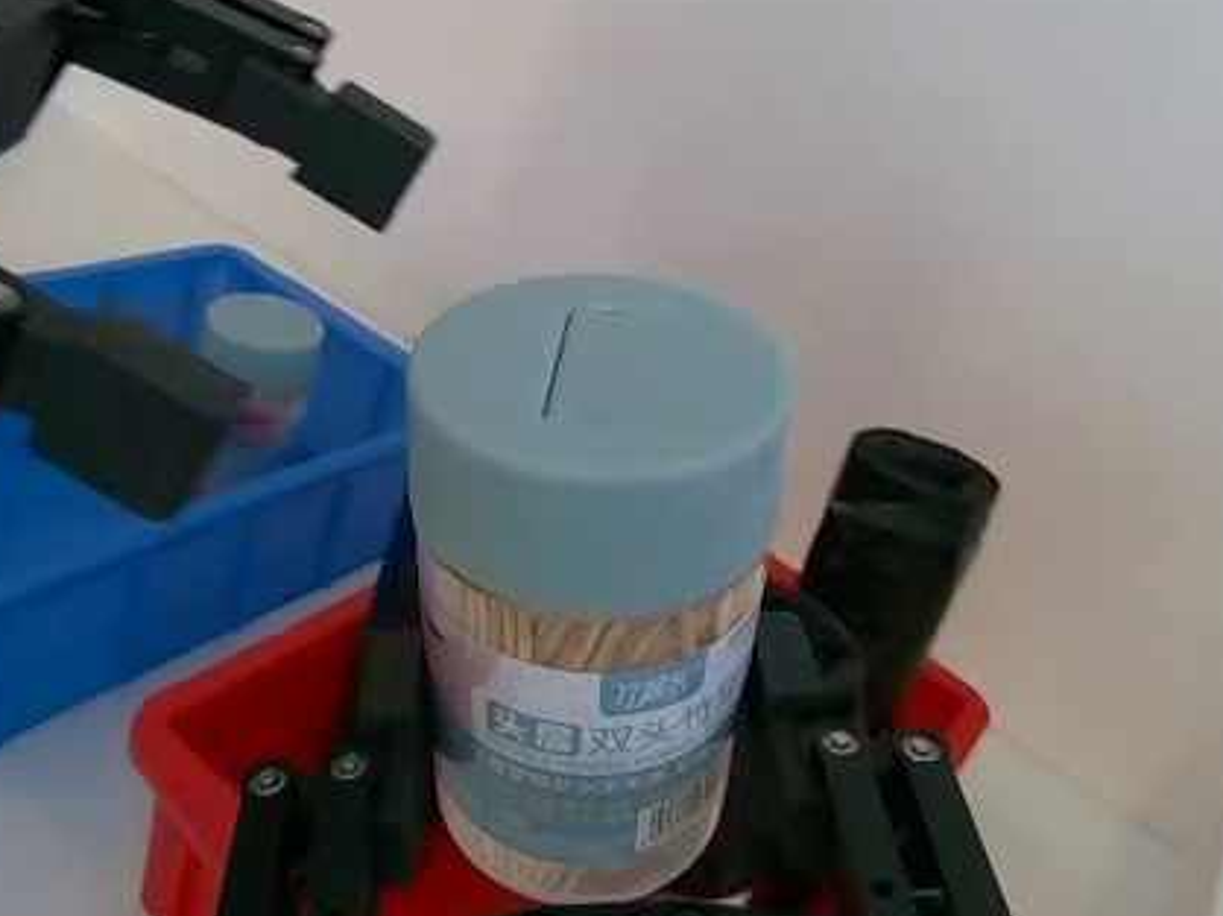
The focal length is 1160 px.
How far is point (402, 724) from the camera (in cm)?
14.5
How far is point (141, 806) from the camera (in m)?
0.354
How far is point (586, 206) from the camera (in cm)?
59.1
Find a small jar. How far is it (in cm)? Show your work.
Location: (595, 417)
Endpoints: (425, 588), (759, 588)
Size in pixels = 759 - 425 = 334 px
Real size ≈ 4.0 cm
Distance = focal length · real size / size in pixels = 1160 · 4.0 / 334 = 13.9 cm
